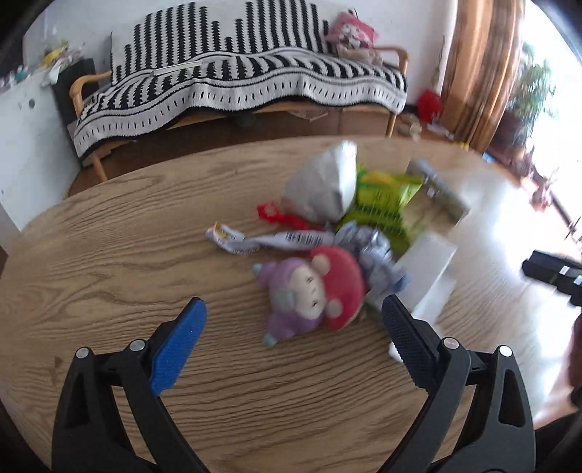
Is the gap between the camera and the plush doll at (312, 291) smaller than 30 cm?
Yes.
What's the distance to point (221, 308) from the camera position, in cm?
16.5 cm.
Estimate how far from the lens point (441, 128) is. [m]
1.650 m.
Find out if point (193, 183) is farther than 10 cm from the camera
Yes.
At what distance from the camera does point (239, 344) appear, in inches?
5.8 in.
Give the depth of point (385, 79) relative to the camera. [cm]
82.2 cm.
